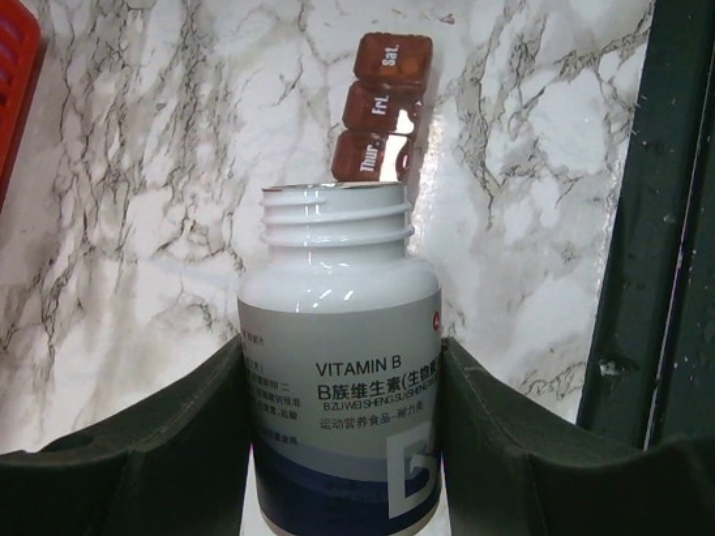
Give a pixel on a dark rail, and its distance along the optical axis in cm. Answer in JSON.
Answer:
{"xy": [707, 227], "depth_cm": 24.7}

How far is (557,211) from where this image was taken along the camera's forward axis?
262 mm

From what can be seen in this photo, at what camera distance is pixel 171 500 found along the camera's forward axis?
81 mm

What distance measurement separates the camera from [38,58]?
35.4 centimetres

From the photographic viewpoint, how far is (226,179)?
306mm

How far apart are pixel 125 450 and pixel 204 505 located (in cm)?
3.3

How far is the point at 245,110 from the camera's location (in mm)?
313

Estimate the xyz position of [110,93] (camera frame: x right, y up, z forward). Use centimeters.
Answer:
(-16.0, 11.3, 33.7)

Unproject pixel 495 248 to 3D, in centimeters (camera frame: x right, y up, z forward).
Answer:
(7.2, 1.0, 26.5)

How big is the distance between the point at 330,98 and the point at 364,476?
0.789 feet

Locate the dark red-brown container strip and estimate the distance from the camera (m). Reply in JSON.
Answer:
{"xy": [382, 110], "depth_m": 0.268}

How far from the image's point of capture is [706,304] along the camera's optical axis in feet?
0.786

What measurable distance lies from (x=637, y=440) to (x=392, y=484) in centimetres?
18.2

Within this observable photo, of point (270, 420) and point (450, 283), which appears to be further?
point (450, 283)

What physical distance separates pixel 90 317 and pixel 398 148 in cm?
20.7

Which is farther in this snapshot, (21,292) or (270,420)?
(21,292)

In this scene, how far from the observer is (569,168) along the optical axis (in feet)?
0.869

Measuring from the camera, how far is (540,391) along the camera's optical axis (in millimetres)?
246

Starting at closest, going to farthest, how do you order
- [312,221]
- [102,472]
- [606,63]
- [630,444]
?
1. [102,472]
2. [312,221]
3. [630,444]
4. [606,63]
